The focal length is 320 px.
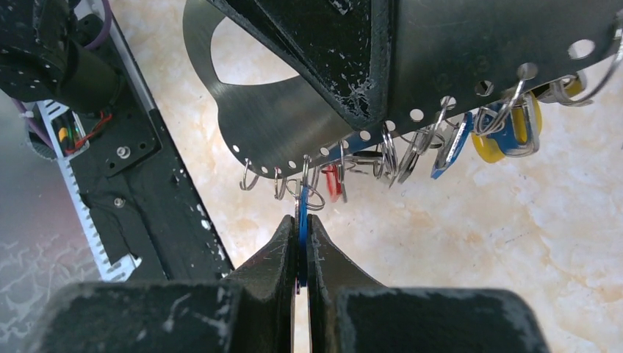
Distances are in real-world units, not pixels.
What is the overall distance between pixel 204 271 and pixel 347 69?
280 millimetres

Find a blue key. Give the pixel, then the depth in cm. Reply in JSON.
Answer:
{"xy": [301, 235], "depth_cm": 11.6}

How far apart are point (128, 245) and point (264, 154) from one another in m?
0.261

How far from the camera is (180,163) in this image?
33.9cm

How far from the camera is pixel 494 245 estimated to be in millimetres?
279

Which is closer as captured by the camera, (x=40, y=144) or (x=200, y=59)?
(x=200, y=59)

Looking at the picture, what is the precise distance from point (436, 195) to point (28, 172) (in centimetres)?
44.8

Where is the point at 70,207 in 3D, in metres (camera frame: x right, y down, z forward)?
(-0.265, 0.032, 0.346)

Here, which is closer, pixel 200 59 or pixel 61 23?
pixel 200 59

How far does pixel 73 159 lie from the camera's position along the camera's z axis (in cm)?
35.5

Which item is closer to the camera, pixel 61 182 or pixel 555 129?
pixel 555 129

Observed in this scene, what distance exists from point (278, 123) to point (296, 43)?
41 mm

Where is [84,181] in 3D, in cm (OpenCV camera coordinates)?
(-25.2, 0.3, 34.8)

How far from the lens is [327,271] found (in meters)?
0.083

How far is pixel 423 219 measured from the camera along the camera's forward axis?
0.292 m

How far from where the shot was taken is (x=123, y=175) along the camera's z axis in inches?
13.49

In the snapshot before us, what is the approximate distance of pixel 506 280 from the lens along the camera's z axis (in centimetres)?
27.3

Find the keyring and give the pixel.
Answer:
(303, 213)

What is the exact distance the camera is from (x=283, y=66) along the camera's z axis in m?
0.338
